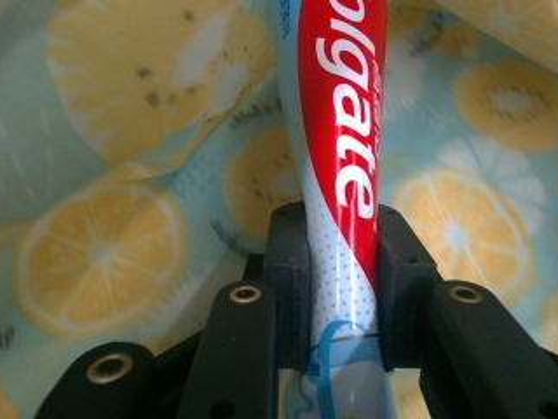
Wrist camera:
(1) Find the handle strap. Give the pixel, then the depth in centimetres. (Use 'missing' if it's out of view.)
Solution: missing
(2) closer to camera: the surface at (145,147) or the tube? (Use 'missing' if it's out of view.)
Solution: The tube
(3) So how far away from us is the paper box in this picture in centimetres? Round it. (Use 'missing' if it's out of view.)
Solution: missing
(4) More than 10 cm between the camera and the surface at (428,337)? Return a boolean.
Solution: False
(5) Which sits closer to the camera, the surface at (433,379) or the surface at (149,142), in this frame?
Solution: The surface at (433,379)
